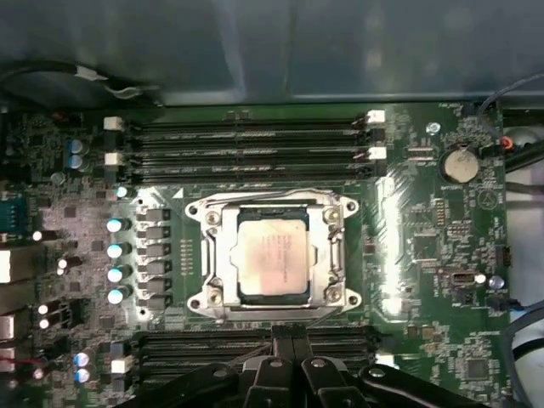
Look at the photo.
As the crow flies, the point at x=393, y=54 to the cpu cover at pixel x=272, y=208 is ten centimetres.
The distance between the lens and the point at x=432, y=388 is ten centimetres.
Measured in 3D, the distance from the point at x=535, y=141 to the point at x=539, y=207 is four centimetres.
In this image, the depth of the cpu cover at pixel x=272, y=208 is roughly twenty centimetres.
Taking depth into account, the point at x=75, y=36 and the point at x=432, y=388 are eighteen centimetres apart.
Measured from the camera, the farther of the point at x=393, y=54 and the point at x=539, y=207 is the point at x=539, y=207.
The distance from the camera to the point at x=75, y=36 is thirteen centimetres.
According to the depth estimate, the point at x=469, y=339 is twenty centimetres from the camera.
